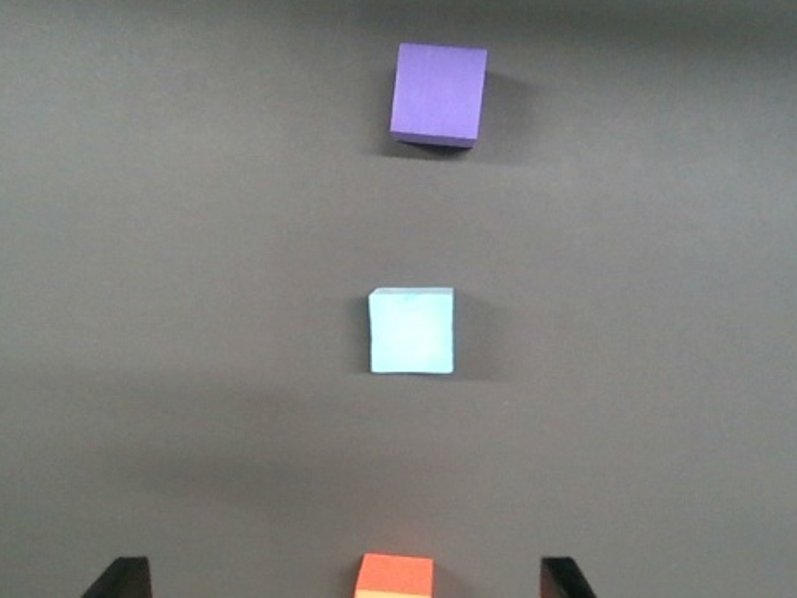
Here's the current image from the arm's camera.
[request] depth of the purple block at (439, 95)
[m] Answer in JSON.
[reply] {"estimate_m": 0.466}
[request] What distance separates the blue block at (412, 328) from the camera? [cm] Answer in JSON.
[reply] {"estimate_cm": 49.4}
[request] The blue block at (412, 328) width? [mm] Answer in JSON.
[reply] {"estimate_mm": 62}
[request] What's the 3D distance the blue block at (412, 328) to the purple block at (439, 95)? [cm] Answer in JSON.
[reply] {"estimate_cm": 16.7}
